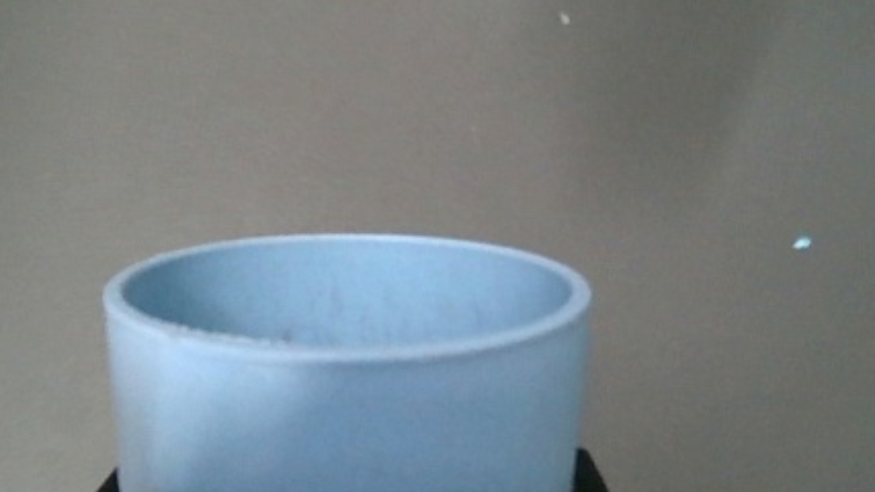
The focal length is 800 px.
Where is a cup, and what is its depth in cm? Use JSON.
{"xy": [351, 406], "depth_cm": 9.3}
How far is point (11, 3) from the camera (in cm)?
37.1
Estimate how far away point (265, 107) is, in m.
0.37
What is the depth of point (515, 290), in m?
0.18
